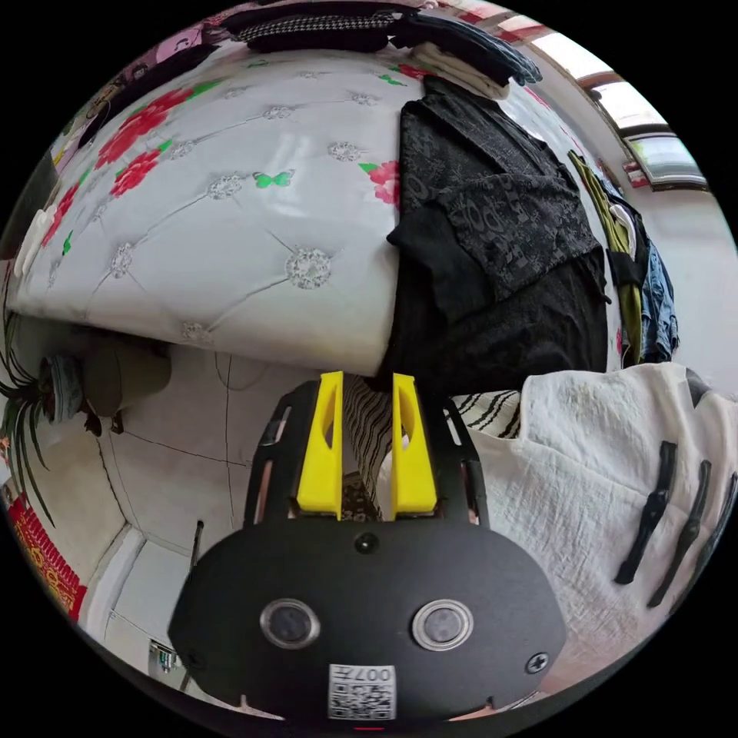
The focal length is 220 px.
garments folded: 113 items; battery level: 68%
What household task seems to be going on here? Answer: Clothes seem to be getting folded and sorted into piles.
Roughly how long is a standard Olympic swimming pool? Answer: A standard Olympic swimming pool is 50 metres long.
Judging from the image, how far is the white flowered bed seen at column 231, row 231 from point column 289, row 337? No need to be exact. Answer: 11 cm
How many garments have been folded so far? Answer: 113 items
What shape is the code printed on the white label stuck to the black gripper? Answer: The printed code is square.
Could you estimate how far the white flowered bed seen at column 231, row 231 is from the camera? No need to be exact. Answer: 13 cm
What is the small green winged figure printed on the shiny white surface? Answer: It is a butterfly.
